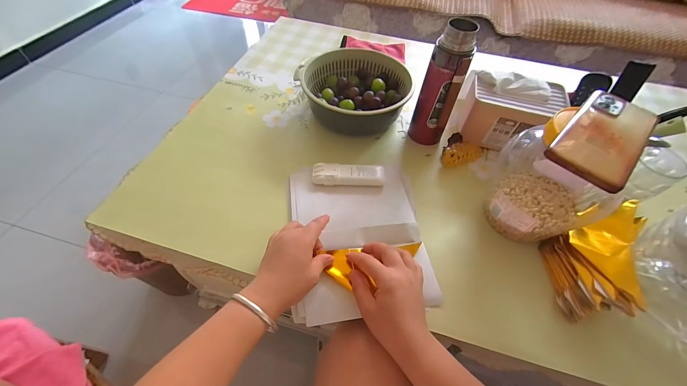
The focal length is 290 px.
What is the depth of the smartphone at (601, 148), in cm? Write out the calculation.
Edge pixels: (623, 99), (580, 177)
Actual size across the view ≈ 10.3 cm
Size in the image = √((623 - 580)² + (177 - 99)²) = 89 px
Distance = focal length × actual size / size in the image = 290 × 10.3 / 89 = 33.6 cm
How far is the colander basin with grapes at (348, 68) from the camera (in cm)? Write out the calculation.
Edge pixels: (301, 87), (414, 87)
Actual size across the view ≈ 24.5 cm
Size in the image = 414 - 301 = 113 px
Distance = focal length × actual size / size in the image = 290 × 24.5 / 113 = 62.9 cm
